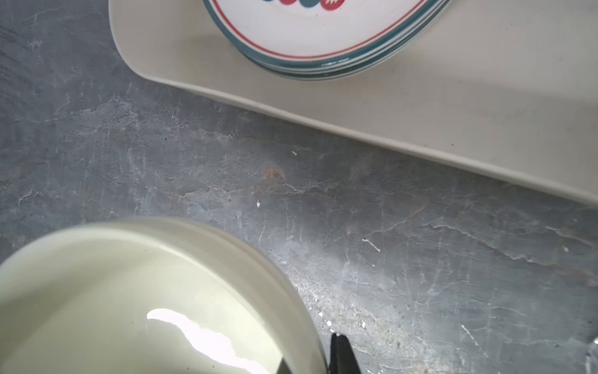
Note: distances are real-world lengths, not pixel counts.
Length of the straight line joining the spot at (232, 204) and the spot at (119, 70)? Answer in a sentence.

Going straight from the spot at (232, 204) to the spot at (119, 70) covers 19.5 cm.

In three-dimensional space, how far apart are the spot at (547, 233) and the spot at (578, 169)? Answer in a sentence.

Taking depth into account, the spot at (547, 233) and the spot at (578, 169) are 3.8 cm apart.

Looking at this photo, what's the depth of the spot at (232, 204)? Answer in a sentence.

The z-distance from the camera to the spot at (232, 204) is 24.4 cm.

Guess how far the spot at (119, 70) is from the lens. Answer in a sentence.

Looking through the camera, the spot at (119, 70) is about 30.2 cm away.

Could you work out the distance between the spot at (129, 22) and the spot at (106, 283)? Answer in a sentence.

The actual distance between the spot at (129, 22) and the spot at (106, 283) is close to 17.2 cm.

